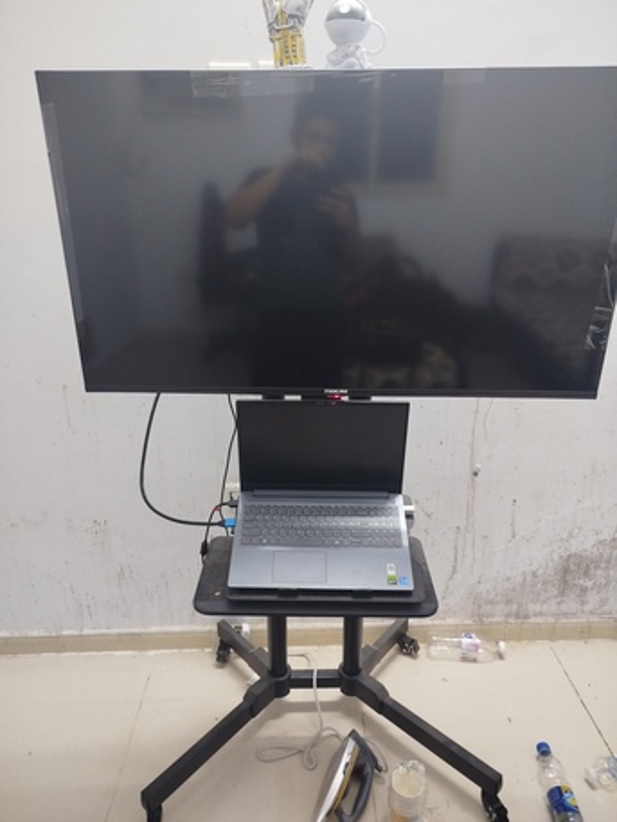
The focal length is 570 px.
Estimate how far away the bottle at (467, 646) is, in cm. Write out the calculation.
Edge pixels: (428, 645), (506, 649)
True size ≈ 22.8 cm
Size in pixels = √((506 - 428)² + (649 - 645)²) = 78 px
Distance from the camera = focal length · true size / size in pixels = 570 · 22.8 / 78 = 166.6 cm
